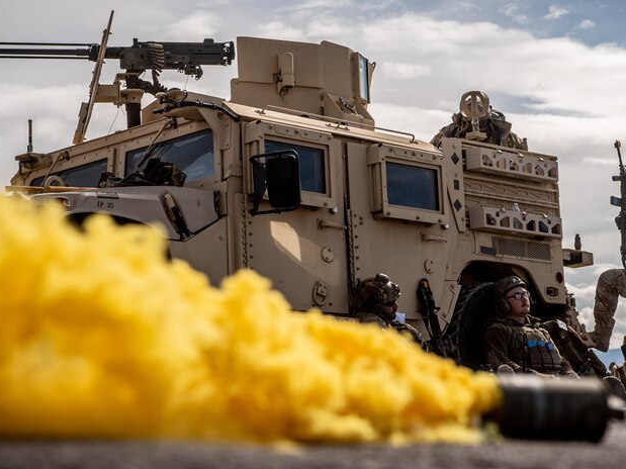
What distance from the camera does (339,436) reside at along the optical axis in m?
4.49

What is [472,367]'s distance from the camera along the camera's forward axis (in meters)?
10.8

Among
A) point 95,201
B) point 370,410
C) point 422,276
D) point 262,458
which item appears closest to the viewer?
point 262,458

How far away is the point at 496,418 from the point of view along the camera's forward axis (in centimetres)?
519

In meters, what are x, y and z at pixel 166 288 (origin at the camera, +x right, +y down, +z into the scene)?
(-0.47, 0.17, 4.25)

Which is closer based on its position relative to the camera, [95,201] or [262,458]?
[262,458]

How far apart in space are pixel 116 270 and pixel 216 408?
623 mm

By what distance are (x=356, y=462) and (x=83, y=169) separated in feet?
22.2

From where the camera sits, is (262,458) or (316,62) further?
(316,62)

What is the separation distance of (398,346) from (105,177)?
510 centimetres

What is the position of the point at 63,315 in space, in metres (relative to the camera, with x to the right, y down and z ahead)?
(-0.74, 0.24, 3.94)

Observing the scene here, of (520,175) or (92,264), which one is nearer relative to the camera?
(92,264)

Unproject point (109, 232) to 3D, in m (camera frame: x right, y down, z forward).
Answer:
(-0.67, 0.00, 4.35)

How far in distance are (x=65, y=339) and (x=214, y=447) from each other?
57cm

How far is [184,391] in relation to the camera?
422 cm

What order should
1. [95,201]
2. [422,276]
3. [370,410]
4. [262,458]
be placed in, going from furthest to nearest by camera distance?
[422,276] > [95,201] > [370,410] > [262,458]

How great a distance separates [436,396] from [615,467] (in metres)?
0.91

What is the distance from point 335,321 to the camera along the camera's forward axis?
17.7 feet

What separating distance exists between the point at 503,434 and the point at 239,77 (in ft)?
21.1

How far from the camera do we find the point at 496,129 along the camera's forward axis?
38.3 feet

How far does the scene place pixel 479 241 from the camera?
1077 cm

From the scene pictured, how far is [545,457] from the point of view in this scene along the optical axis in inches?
173

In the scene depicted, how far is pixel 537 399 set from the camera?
516cm
